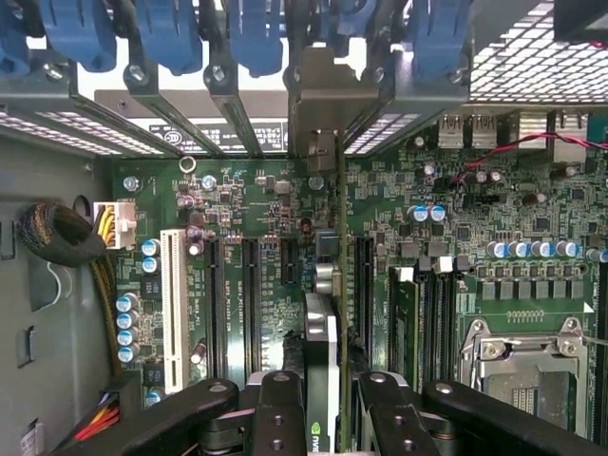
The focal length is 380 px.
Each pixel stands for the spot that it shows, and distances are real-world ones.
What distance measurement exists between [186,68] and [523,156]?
0.185 m

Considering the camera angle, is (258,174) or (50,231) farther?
(258,174)

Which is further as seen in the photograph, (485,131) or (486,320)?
(486,320)

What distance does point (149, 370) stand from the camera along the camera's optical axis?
0.203m

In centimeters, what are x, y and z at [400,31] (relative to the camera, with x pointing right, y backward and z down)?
(2.4, -9.0, -4.9)

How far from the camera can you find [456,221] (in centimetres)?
21.0

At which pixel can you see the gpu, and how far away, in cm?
[320, 332], 13.1 cm

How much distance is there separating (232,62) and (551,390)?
244mm

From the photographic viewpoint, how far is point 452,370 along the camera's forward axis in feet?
0.693

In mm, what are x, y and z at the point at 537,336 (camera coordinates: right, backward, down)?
(134, -212, 60)

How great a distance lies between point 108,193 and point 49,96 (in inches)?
4.54

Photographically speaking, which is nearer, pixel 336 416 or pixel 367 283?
pixel 336 416

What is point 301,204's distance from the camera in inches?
8.10

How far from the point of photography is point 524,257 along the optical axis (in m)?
0.212

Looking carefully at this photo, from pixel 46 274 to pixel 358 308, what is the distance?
0.495 feet

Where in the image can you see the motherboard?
(457,237)

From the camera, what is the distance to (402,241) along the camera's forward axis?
209 mm

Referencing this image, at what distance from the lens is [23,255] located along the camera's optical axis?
0.473 ft

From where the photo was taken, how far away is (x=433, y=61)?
88 mm
